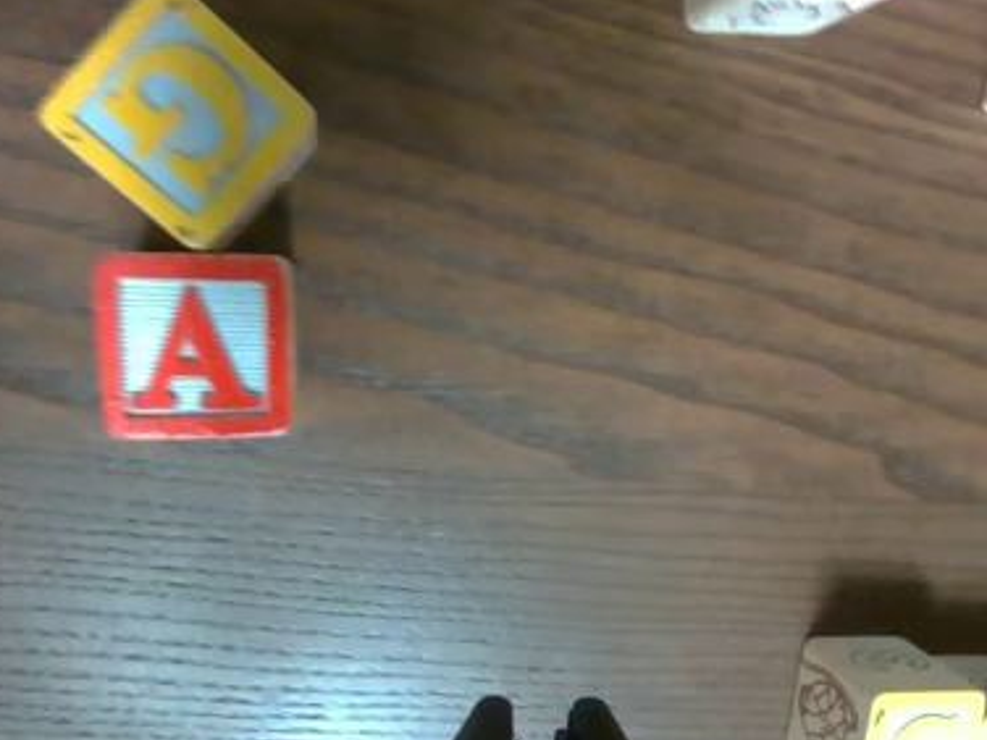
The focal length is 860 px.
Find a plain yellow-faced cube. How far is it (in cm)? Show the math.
Location: (885, 709)
Edges: (791, 725), (977, 725)
Size in the image = 977 - 791 = 186 px
Real size ≈ 4.2 cm
Distance = focal length × real size / size in the image = 860 × 4.2 / 186 = 19.4 cm
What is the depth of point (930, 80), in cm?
19.2
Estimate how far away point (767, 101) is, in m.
0.18
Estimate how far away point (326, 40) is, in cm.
16.2
